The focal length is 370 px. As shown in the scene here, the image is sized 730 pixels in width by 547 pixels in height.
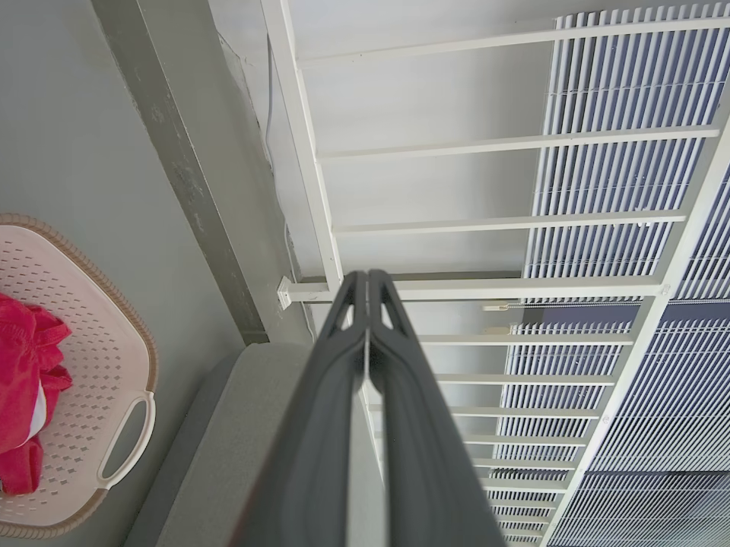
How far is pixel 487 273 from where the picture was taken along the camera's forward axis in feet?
3.603

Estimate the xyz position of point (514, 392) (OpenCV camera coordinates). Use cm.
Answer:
(50.0, 39.9, 127.2)

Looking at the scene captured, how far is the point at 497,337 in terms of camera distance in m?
1.119

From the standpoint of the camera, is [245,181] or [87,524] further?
[245,181]

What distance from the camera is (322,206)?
0.870 meters

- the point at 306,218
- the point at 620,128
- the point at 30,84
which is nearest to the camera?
the point at 30,84

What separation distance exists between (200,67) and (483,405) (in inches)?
52.13

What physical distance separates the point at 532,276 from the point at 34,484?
103.1 cm

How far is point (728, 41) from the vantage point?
2.048ft

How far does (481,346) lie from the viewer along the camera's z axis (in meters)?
1.216

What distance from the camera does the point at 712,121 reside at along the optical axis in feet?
2.328

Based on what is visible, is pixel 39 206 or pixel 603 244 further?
pixel 603 244

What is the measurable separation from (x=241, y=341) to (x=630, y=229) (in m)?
1.000

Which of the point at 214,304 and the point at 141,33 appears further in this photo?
the point at 214,304

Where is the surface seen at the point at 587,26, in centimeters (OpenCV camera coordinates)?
(39.2, -43.5, 63.6)

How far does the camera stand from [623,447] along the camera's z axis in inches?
54.99

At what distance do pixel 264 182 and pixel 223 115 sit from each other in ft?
0.732

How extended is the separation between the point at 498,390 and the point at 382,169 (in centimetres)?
85.7

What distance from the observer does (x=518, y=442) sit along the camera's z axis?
4.506ft

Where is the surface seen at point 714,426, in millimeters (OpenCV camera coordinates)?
(1214, 534, 1287)

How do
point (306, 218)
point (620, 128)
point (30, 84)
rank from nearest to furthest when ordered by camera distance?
1. point (30, 84)
2. point (620, 128)
3. point (306, 218)

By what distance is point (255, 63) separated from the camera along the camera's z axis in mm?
854

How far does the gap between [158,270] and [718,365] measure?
1559mm
